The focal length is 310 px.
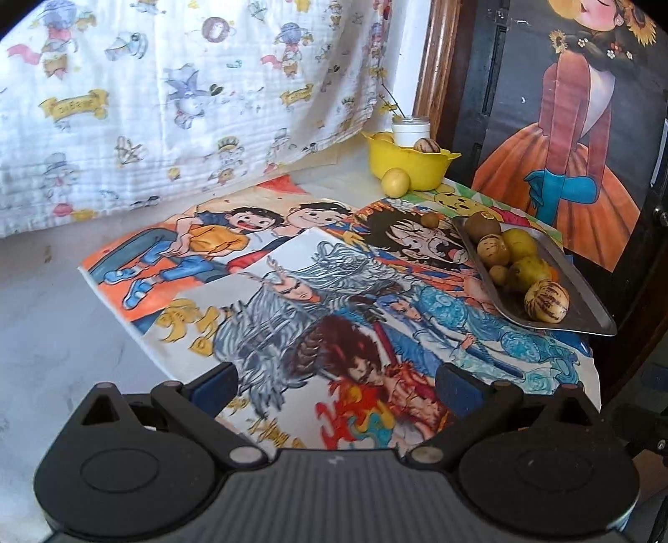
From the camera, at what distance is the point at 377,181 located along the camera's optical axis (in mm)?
643

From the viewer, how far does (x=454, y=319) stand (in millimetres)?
291

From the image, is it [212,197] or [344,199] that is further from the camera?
[344,199]

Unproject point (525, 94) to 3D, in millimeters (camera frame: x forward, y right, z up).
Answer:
(662, 564, 585)

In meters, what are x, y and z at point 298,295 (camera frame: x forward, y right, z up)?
(0.279, -0.035, -0.005)

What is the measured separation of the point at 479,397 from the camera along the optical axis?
0.321ft

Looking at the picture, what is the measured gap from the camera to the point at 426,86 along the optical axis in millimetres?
630

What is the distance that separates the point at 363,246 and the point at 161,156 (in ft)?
0.850

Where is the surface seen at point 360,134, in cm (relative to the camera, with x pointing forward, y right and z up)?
(64.1, 5.4, 35.2)

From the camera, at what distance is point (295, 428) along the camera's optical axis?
0.160 metres

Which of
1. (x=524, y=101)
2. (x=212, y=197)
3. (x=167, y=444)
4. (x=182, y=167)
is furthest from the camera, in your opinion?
(x=524, y=101)

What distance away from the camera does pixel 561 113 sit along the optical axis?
627 mm

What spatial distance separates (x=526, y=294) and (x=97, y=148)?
18.82 inches

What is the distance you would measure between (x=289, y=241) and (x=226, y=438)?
0.990 feet

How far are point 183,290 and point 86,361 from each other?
108 millimetres

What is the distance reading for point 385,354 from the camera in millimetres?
226

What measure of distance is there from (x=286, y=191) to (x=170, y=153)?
0.825ft

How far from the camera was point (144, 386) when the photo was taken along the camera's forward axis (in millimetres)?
179

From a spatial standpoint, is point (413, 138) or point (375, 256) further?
point (413, 138)

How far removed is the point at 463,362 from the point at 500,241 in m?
0.216

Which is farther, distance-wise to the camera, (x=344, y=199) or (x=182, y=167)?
(x=344, y=199)

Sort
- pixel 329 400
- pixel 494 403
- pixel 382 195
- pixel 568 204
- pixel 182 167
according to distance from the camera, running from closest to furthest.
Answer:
pixel 494 403, pixel 329 400, pixel 182 167, pixel 382 195, pixel 568 204

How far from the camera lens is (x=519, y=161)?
77.5 cm
